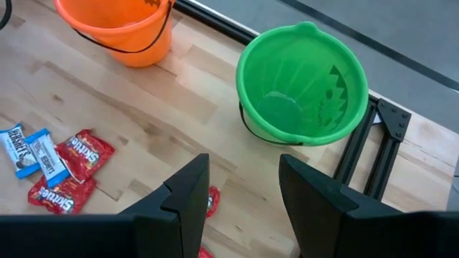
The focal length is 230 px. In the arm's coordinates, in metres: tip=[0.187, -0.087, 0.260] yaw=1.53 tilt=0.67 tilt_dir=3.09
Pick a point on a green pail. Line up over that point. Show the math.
Green pail: at (302, 83)
Spot straight below the gripper: (232, 191)
Error right in the picture ≈ 0.119 m
Error up in the picture ≈ 0.177 m
Picture right, in the arm's axes = (cos(yaw), sin(yaw)) = (cos(1.53), sin(1.53)) = (0.041, 0.999)
Picture up, in the arm's axes = (-sin(yaw), cos(yaw)) = (-0.999, 0.041)
Move = error right × picture right + error up × picture up = 0.119 × (0.041, 0.999) + 0.177 × (-0.999, 0.041) = (-0.172, 0.126) m
New position = tip + move = (0.187, -0.087) + (-0.172, 0.126) = (0.015, 0.039) m
Length of the move = √((-0.172)² + 0.126²) = 0.213 m
Lined up before the move (within 0.02 m)? 0.213 ≥ 0.02, so no
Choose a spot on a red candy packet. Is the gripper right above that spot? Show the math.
Red candy packet: at (84, 153)
Spot straight below the gripper: (232, 191)
Error right in the picture ≈ -0.230 m
Error up in the picture ≈ 0.056 m
Picture right, in the arm's axes = (cos(yaw), sin(yaw)) = (cos(1.53), sin(1.53)) = (0.041, 0.999)
Picture up, in the arm's axes = (-sin(yaw), cos(yaw)) = (-0.999, 0.041)
Move = error right × picture right + error up × picture up = -0.230 × (0.041, 0.999) + 0.056 × (-0.999, 0.041) = (-0.065, -0.227) m
New position = tip + move = (0.187, -0.087) + (-0.065, -0.227) = (0.122, -0.314) m
Length of the move = √((-0.065)² + (-0.227)²) = 0.236 m
Lined up (within 0.02 m)? 0.236 ≥ 0.02, so no
